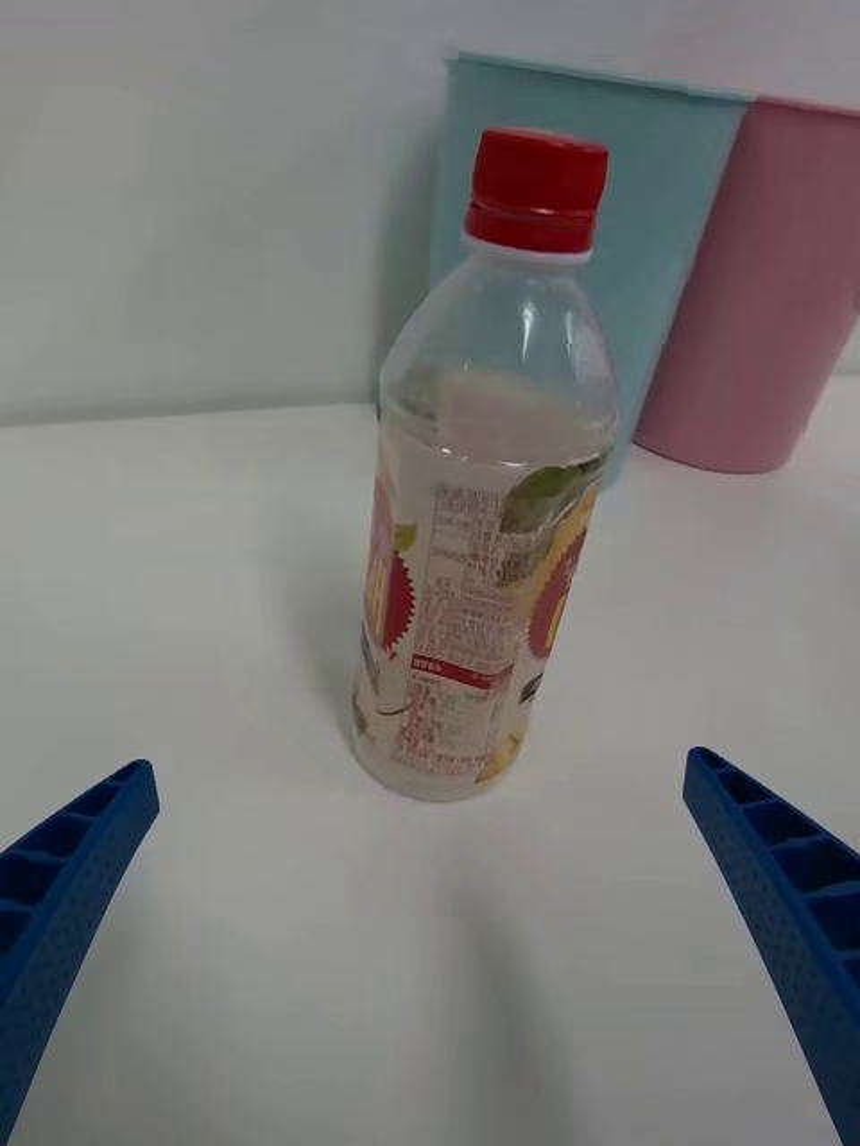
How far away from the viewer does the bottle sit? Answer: 18.6 cm.
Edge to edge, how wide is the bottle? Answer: 6.3 cm.
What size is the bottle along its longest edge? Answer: 20.2 cm.
